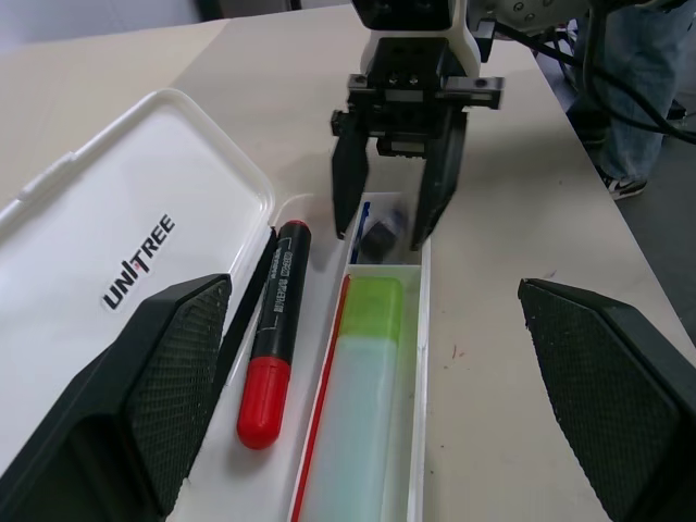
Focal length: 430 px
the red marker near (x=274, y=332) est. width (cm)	1.6
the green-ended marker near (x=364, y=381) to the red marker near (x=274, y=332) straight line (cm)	4.1
